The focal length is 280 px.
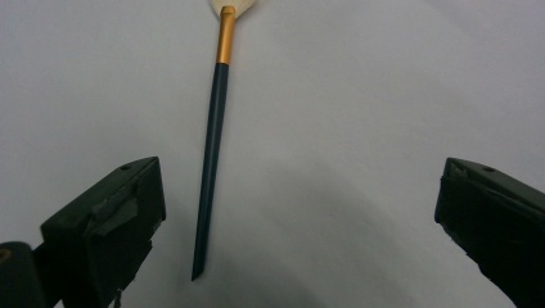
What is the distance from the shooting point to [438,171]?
0.465 feet

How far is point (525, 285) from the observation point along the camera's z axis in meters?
0.063

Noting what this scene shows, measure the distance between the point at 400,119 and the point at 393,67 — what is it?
0.099 ft

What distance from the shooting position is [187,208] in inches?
5.48

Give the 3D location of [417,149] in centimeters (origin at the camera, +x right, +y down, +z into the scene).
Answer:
(7.5, -0.2, 14.4)

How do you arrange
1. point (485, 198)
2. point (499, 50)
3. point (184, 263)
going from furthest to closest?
point (499, 50), point (184, 263), point (485, 198)

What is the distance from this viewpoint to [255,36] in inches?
6.21

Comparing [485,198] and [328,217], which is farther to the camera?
[328,217]

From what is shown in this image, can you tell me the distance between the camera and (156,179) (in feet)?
0.282

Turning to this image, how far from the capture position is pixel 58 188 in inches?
5.59

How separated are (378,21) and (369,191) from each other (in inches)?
3.84

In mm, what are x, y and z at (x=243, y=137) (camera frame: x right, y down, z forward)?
(-15, -8, 146)

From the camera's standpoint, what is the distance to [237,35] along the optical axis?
158 mm

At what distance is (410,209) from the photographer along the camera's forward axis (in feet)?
0.454

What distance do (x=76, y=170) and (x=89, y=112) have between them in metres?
0.032

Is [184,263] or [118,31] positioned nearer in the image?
[184,263]

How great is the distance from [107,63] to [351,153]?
0.469 ft

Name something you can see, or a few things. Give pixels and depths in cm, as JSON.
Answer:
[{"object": "brush handle", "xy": [212, 148], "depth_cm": 14.2}]
